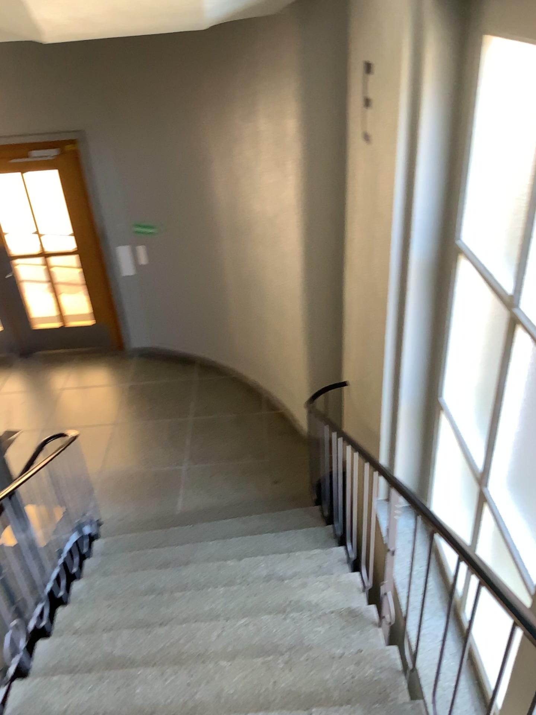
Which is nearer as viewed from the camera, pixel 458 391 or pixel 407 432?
pixel 458 391

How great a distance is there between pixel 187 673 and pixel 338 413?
2589 mm

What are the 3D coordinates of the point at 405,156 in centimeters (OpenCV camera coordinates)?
(60, -84, 258)

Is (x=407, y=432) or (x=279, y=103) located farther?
(x=279, y=103)

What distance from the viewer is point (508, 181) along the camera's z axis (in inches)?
97.8

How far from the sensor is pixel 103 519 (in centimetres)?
447

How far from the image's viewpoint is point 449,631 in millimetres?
2883

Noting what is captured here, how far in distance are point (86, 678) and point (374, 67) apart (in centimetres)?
332

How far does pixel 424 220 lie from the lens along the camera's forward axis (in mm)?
2688

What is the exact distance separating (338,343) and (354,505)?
1949 millimetres

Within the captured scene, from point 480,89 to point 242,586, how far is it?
103 inches

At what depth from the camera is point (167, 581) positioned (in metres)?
3.36

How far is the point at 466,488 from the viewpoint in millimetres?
2791

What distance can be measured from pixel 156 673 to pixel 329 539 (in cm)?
149

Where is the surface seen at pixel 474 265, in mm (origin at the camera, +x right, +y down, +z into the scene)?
(956, -388, 2734)

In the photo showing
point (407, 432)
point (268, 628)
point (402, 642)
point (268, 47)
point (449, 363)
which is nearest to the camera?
point (402, 642)

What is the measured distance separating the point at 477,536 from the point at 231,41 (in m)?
3.75

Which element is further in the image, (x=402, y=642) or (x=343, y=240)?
(x=343, y=240)

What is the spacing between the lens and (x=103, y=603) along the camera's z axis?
3.20m

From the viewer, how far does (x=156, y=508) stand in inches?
181

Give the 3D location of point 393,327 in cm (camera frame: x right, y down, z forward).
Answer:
(65, -12, 305)

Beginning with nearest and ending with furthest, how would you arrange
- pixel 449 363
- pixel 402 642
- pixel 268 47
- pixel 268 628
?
1. pixel 402 642
2. pixel 268 628
3. pixel 449 363
4. pixel 268 47

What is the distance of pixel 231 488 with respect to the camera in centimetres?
489
